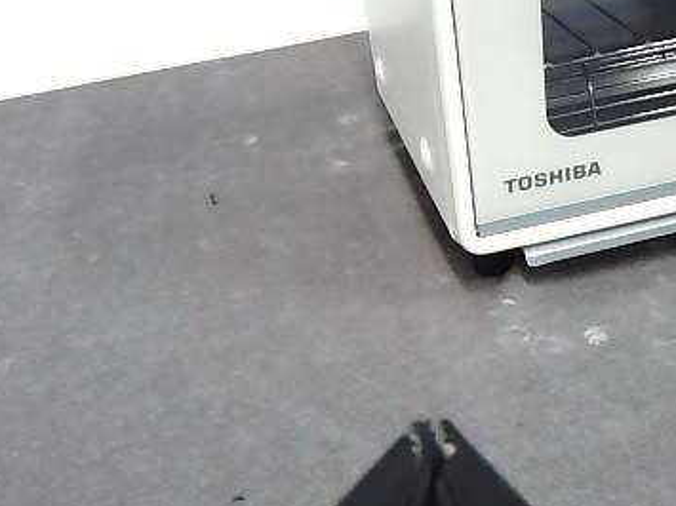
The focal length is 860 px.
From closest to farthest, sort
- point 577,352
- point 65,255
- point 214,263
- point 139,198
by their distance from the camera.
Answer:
point 577,352 → point 214,263 → point 65,255 → point 139,198

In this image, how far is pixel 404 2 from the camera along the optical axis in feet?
1.175

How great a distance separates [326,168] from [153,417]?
220mm

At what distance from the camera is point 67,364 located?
0.389m

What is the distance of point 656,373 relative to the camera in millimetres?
313

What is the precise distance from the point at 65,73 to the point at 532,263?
489mm

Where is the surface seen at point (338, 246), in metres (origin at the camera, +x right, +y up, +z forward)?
(0.000, 0.003, 0.437)

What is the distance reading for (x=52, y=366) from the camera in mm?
389

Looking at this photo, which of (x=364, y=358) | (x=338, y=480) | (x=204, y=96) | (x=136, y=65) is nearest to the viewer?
(x=338, y=480)

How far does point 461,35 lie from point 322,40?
0.444 meters

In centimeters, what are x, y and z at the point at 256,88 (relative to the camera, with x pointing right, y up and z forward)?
(-6.1, 12.4, 66.7)

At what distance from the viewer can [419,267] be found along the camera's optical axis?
407 mm

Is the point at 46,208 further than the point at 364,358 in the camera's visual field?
Yes

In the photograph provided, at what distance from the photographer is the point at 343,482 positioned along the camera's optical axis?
0.973 feet

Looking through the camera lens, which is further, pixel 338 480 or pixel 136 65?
pixel 136 65

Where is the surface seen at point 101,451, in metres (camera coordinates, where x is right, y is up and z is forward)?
(-0.088, -0.075, 0.334)

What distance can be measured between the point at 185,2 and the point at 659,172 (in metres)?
0.466

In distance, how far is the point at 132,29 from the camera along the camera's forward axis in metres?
0.713

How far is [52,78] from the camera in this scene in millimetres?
723

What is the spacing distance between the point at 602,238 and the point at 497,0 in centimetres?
11.5

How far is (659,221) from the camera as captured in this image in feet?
1.191

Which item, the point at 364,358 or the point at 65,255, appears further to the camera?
the point at 65,255

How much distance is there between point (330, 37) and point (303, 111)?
16.4cm
